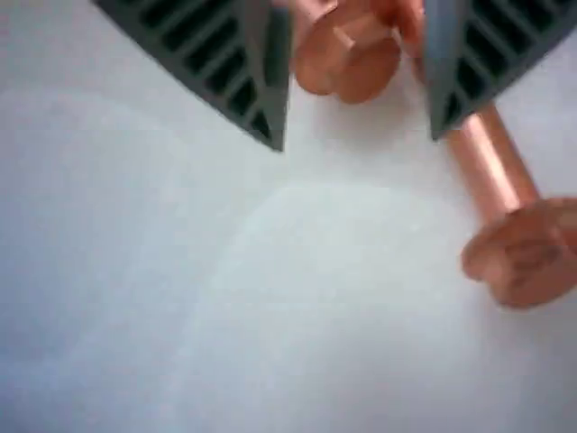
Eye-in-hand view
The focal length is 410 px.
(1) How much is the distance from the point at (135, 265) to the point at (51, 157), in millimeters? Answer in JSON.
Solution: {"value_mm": 53}
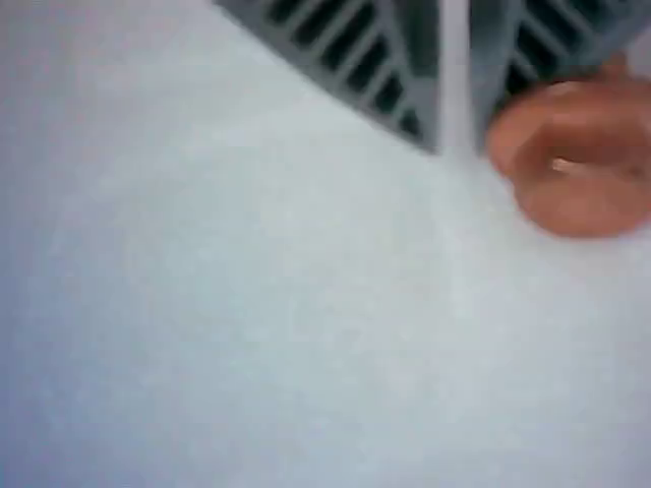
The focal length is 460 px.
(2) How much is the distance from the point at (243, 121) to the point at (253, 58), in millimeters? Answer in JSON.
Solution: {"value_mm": 16}
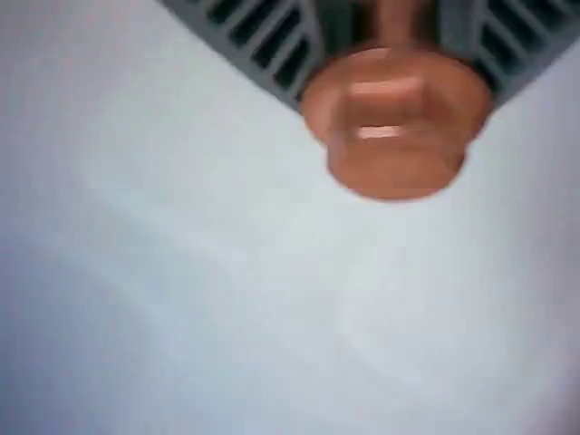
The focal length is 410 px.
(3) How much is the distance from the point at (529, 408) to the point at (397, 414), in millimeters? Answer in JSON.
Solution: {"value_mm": 70}
